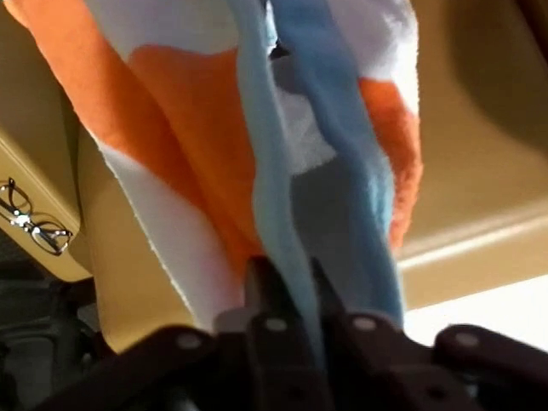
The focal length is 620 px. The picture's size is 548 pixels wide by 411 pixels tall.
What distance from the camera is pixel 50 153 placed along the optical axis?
31.16 inches

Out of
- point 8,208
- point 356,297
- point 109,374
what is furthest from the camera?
point 8,208

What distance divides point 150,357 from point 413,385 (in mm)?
46

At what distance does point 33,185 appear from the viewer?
2.428 ft

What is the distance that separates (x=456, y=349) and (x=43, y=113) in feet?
2.55

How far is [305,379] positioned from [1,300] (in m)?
2.13

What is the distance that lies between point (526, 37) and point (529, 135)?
113 millimetres

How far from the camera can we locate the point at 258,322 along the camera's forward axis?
13.1cm

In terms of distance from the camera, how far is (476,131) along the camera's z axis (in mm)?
703

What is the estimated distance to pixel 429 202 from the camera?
70.4 centimetres

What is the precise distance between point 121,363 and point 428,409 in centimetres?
5.2

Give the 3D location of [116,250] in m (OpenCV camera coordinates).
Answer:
(-0.205, 0.058, 0.791)

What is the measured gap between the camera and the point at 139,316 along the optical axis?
29.64 inches

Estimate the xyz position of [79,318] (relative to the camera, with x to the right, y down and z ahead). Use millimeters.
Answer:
(-467, 272, 1441)

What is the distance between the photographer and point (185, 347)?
11.6cm

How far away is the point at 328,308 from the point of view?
0.469 feet

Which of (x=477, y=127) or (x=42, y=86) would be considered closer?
(x=477, y=127)

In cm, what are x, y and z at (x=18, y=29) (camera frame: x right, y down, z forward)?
(-34.4, -23.9, 81.4)

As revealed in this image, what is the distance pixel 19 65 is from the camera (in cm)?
78.1

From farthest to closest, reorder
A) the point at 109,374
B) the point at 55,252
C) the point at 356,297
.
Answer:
the point at 55,252 → the point at 356,297 → the point at 109,374

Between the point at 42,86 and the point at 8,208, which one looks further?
the point at 42,86

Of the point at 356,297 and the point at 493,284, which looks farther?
the point at 493,284

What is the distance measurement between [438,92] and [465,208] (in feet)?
0.44
